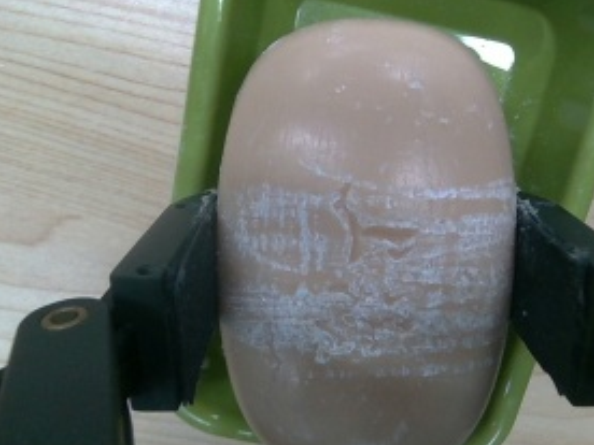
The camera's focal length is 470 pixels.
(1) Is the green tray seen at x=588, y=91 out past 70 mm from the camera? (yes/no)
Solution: yes
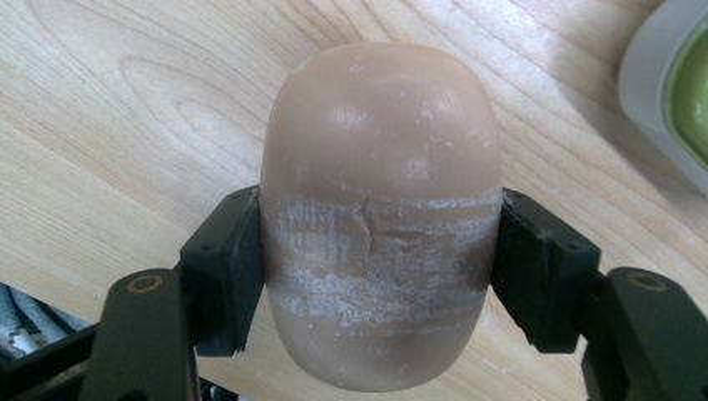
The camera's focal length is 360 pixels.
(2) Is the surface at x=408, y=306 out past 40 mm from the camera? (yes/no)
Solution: yes
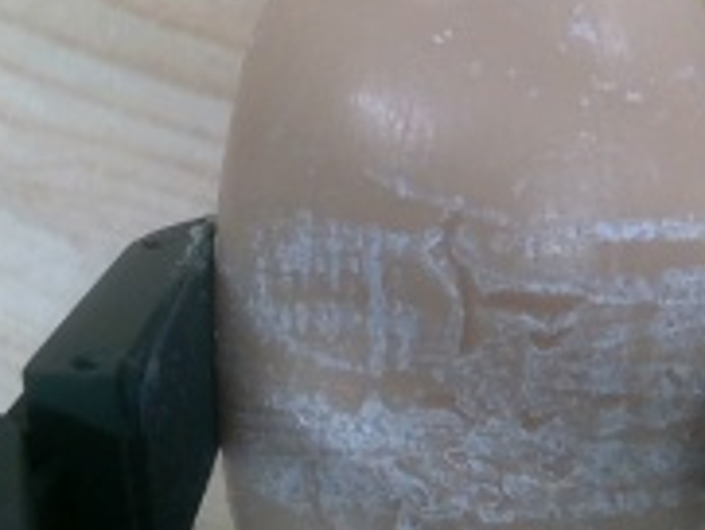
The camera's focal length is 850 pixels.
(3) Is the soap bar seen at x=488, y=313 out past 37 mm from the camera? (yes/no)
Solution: yes
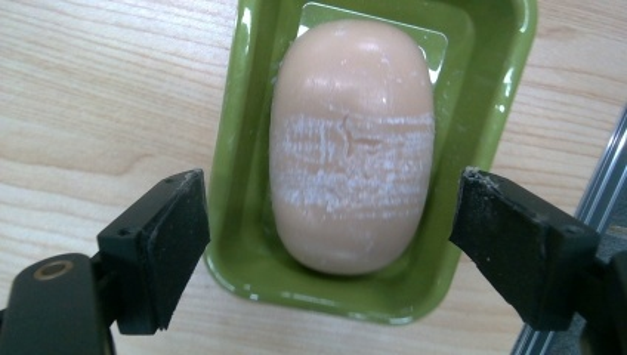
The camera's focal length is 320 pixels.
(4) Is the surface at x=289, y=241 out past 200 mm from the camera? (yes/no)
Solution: no
